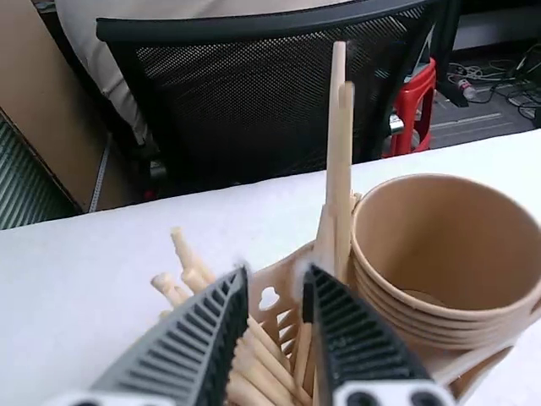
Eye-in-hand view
<question>Work out how far the surface at (274, 96) is from the camera's viewpoint. (Unit: meters)</question>
<answer>0.593 m</answer>
<question>Work out how far the surface at (35, 303) is from the camera's viewpoint. (Unit: meters)</question>
<answer>0.369 m</answer>
<question>Work out how far the surface at (11, 216) is from the camera's viewpoint. (Unit: meters)</question>
<answer>0.883 m</answer>
